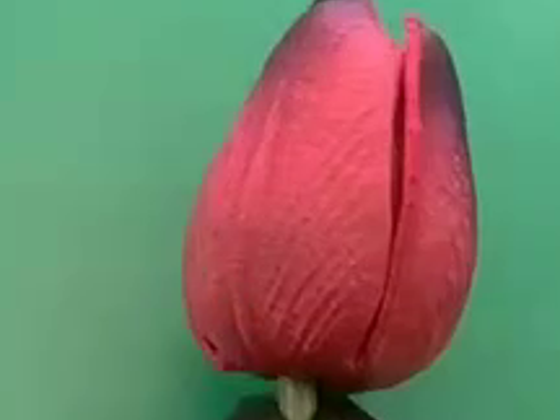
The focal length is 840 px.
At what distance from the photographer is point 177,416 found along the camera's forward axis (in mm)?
112

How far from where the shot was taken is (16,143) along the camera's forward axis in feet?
0.41

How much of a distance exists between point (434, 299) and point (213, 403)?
0.03 metres

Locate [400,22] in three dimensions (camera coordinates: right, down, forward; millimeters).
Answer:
(19, -31, 146)

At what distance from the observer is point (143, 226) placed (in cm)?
12.3

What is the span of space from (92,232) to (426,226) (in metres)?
0.05

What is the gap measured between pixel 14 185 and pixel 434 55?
61 mm

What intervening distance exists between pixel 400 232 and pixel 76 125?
0.06 meters

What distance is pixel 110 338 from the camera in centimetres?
11.5

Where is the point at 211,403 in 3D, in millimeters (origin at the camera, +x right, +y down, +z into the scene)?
(-10, 27, 114)

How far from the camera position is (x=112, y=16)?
0.14 m

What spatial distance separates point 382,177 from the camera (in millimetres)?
100

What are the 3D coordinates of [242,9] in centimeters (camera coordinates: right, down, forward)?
(-0.7, -3.3, 14.2)

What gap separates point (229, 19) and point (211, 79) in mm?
12

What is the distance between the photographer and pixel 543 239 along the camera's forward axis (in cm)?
13.5

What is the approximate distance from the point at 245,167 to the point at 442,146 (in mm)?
24

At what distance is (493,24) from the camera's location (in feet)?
0.49

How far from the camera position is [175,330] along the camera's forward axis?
4.63 inches
